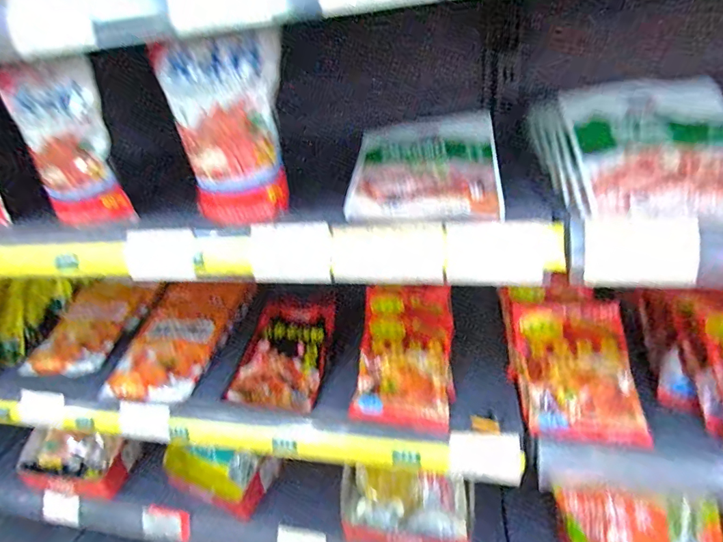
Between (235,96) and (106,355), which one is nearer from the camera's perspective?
(235,96)

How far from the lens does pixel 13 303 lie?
639 millimetres

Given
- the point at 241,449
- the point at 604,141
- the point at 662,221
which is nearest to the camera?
the point at 662,221

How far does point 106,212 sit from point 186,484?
467 mm

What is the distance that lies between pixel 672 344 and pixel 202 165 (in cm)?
52.4

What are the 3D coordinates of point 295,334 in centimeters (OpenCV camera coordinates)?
(-9.3, 8.7, 58.5)

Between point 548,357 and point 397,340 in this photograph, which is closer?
point 548,357

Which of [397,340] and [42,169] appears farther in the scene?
[397,340]

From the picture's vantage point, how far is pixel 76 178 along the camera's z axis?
388 mm

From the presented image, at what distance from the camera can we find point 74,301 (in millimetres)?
689

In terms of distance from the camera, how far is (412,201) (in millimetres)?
359

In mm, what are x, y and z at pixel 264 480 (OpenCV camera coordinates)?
(-152, 323, 658)

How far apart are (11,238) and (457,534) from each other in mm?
625

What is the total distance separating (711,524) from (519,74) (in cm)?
56.1

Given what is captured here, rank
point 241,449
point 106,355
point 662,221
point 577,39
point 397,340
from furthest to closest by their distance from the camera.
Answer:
point 241,449
point 106,355
point 397,340
point 577,39
point 662,221

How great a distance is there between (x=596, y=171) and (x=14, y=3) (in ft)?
1.555

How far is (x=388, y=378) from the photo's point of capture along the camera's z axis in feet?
1.630

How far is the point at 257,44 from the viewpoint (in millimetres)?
327

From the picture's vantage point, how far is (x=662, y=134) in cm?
36.9

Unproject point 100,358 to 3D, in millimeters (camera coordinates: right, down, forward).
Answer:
(-377, 126, 592)

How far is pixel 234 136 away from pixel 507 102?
0.277 meters

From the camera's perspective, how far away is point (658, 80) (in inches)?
16.76

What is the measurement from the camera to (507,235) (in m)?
0.336
